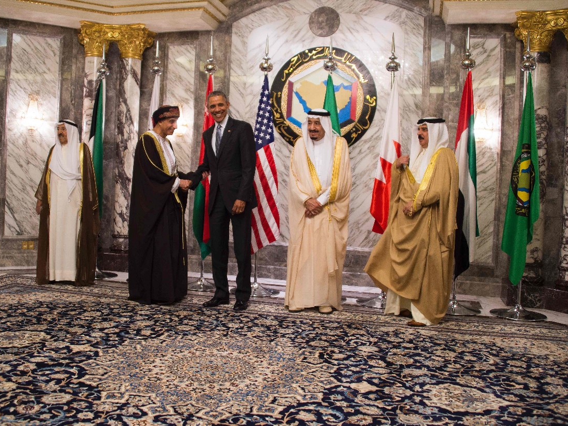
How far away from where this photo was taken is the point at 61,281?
601 centimetres

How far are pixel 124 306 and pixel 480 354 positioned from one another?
299 centimetres

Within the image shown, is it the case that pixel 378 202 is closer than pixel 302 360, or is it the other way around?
pixel 302 360

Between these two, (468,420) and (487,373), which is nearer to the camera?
(468,420)

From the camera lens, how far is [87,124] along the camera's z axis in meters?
7.20

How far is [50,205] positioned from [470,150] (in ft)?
14.8

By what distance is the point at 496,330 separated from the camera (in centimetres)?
449

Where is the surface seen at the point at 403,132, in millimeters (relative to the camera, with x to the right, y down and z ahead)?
(1477, -1003, 6815)

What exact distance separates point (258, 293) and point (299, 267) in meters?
1.00

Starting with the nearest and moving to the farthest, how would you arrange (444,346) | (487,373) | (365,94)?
(487,373), (444,346), (365,94)

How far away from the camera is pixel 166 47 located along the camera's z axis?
301 inches

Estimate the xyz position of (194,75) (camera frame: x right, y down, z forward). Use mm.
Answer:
(-1231, -1892, 7501)

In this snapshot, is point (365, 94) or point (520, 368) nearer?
point (520, 368)

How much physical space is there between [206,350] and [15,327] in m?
1.51

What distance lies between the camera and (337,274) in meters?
4.91

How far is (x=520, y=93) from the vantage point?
251 inches

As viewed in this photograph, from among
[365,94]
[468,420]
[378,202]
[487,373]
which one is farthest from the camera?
[365,94]

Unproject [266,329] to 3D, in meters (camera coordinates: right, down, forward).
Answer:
(-0.14, 0.89, 4.20)

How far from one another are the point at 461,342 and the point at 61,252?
167 inches

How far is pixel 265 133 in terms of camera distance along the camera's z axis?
19.2 feet

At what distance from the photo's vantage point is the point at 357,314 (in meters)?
4.92

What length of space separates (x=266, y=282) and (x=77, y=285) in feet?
7.13

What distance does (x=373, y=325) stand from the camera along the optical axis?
4453 millimetres
